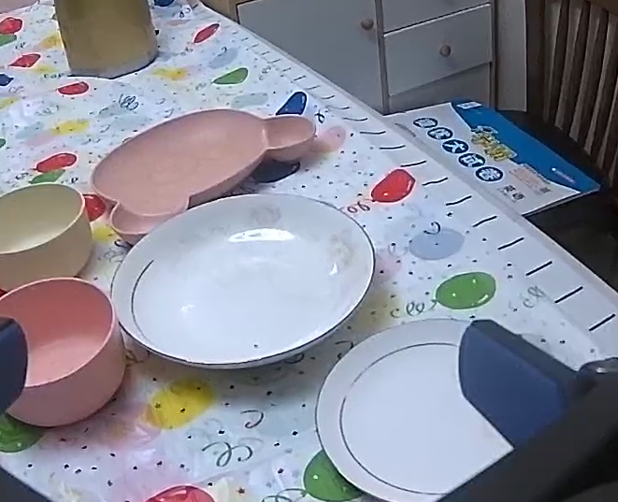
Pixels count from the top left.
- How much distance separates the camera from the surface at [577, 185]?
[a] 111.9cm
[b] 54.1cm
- [a] 111.9cm
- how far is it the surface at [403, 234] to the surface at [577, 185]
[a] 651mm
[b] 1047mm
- [a] 651mm
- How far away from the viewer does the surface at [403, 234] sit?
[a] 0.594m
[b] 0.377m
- [a] 0.594m
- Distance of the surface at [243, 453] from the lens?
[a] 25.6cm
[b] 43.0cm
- [b] 43.0cm
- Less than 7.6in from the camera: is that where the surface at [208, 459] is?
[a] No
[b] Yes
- [a] No
